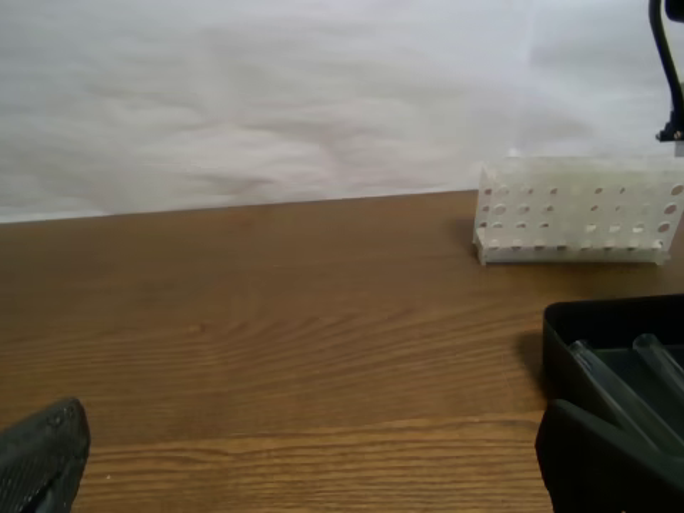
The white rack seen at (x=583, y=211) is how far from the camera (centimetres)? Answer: 46.5
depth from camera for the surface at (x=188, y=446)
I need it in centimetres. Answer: 29.5
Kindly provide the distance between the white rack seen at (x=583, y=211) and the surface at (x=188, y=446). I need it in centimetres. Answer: 41.1
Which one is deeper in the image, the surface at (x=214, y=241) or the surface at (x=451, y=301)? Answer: surface at (x=214, y=241)
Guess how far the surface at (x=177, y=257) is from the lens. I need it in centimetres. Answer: 51.5
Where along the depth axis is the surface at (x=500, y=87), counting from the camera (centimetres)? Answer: 59.2
